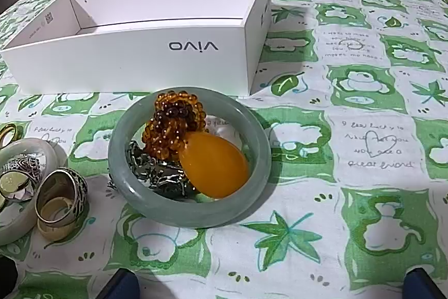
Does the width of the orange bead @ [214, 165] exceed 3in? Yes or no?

No

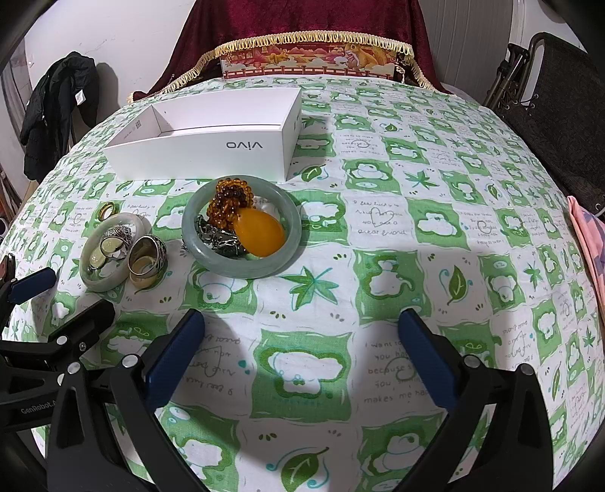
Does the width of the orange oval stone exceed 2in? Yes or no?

No

